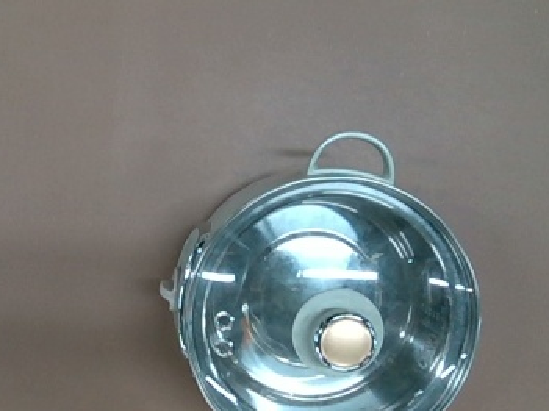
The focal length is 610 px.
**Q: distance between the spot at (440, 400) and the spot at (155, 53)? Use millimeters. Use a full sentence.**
The straight-line distance between the spot at (440, 400) and the spot at (155, 53) is 420 mm.

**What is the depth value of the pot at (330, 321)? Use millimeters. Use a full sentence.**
In this image, the depth of the pot at (330, 321) is roughly 444 mm.

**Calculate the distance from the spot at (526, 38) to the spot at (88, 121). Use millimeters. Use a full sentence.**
distance from the spot at (526, 38) to the spot at (88, 121) is roughly 446 mm

